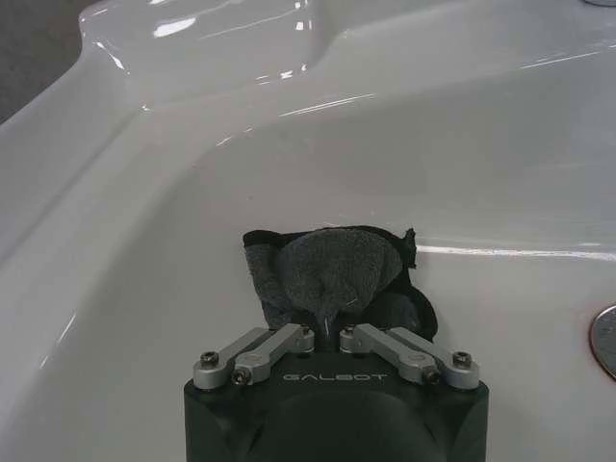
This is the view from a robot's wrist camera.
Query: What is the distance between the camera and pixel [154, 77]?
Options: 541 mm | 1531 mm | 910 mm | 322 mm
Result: 322 mm
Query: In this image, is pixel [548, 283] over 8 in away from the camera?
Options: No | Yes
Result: Yes
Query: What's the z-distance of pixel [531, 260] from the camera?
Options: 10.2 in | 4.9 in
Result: 10.2 in
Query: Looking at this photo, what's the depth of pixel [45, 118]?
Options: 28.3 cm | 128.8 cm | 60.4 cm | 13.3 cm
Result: 28.3 cm
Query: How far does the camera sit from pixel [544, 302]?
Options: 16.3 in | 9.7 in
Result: 9.7 in
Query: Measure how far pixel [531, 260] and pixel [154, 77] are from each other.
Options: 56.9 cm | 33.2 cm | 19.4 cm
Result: 33.2 cm
